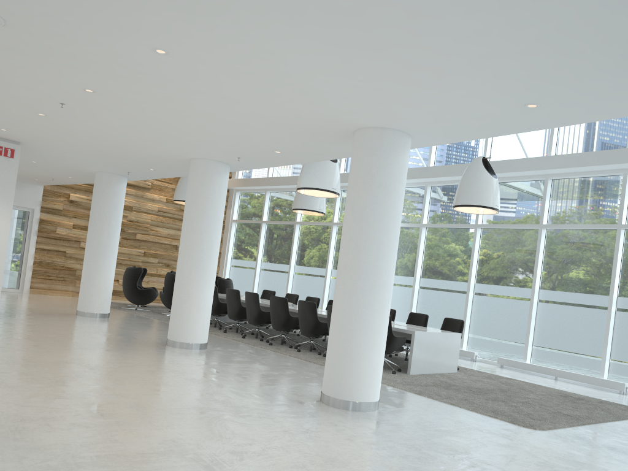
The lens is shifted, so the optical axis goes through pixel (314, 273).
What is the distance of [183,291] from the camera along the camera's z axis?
28.9 feet

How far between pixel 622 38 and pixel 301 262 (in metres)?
14.1

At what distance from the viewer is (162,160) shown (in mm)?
9445

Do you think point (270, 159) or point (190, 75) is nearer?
point (190, 75)

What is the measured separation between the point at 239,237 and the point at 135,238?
3.64 m

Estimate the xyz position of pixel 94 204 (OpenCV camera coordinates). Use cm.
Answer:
(-468, -146, 1157)

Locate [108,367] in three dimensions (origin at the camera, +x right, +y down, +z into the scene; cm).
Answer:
(-247, 114, 653)

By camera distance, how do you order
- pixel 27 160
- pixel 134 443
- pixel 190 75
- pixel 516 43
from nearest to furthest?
pixel 516 43, pixel 134 443, pixel 190 75, pixel 27 160

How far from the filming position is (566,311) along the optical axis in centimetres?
1130

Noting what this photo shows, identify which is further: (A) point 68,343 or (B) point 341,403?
(A) point 68,343

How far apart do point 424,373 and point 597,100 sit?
18.9 feet

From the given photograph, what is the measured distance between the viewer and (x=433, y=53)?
3.99m

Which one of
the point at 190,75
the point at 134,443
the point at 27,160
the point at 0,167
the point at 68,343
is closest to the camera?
the point at 134,443

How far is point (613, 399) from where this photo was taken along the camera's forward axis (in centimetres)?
923

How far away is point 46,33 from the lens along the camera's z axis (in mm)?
4527

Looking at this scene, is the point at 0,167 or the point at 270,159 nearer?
the point at 270,159

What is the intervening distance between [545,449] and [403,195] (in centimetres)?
298

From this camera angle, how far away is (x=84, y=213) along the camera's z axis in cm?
1628

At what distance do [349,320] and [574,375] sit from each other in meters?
6.87

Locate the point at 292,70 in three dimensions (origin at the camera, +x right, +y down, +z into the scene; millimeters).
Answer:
(-181, -1733, 4658)

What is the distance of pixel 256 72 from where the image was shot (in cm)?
479

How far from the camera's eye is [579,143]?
1148 cm

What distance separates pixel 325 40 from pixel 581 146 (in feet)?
30.6
